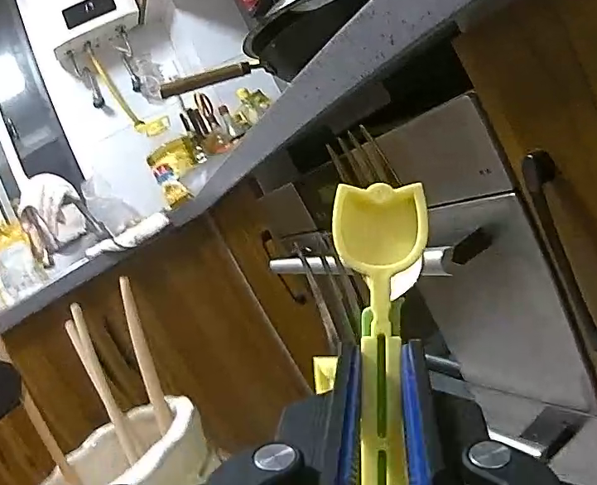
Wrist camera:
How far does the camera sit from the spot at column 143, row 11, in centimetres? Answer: Around 167 cm
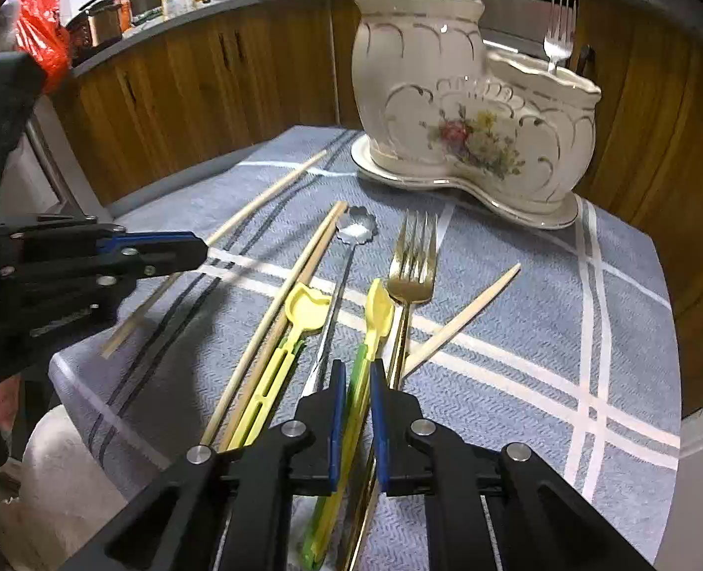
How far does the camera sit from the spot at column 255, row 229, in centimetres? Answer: Around 21 cm
